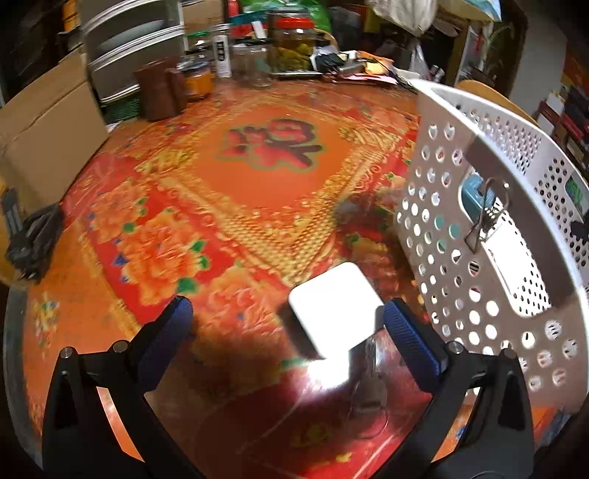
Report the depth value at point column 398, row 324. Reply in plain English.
The estimated depth of point column 398, row 324 from the camera is 0.089 m.
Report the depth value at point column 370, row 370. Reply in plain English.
The estimated depth of point column 370, row 370 from the camera is 0.126 m.
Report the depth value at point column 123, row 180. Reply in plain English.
The estimated depth of point column 123, row 180 from the camera is 0.240 m.
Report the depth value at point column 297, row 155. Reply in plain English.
The estimated depth of point column 297, row 155 from the camera is 0.253 m.
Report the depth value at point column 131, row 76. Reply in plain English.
The estimated depth of point column 131, row 76 from the camera is 0.303 m.
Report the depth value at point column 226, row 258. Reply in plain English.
The estimated depth of point column 226, row 258 from the camera is 0.178 m.
